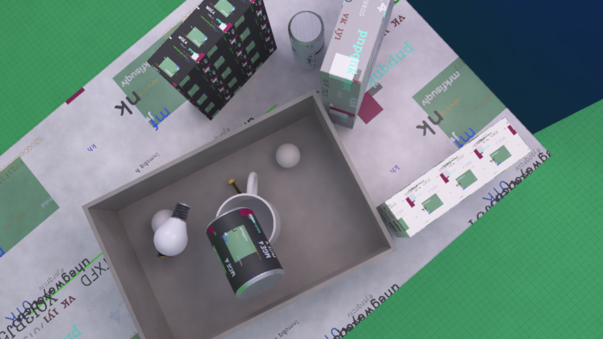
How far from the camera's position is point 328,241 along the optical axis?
929 millimetres

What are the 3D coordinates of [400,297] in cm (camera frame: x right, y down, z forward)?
(29.5, 38.4, 172.3)

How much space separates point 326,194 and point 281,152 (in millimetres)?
102

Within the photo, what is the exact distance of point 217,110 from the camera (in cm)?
95.5

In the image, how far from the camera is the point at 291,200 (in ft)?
3.083

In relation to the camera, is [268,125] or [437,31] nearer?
[268,125]

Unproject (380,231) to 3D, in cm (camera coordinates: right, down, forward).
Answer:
(11.7, 9.2, 84.8)

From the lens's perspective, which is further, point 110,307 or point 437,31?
point 437,31

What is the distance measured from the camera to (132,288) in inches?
33.58

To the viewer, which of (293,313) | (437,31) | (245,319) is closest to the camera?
(245,319)

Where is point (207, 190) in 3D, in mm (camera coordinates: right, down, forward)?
(-155, 34, 949)

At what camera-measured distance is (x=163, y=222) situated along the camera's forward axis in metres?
0.902

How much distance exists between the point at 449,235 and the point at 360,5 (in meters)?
0.423

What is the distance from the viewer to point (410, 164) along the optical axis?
939 mm

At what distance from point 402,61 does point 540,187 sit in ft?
3.228

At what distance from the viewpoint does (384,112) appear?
951 mm

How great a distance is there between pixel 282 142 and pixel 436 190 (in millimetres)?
287

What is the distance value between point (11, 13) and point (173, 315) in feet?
4.694

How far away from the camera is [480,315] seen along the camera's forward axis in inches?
67.11

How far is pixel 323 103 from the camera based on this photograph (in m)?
0.836

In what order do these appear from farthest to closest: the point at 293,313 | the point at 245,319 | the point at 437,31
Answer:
the point at 437,31
the point at 293,313
the point at 245,319

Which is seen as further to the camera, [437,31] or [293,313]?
[437,31]

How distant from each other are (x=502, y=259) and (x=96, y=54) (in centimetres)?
142.3
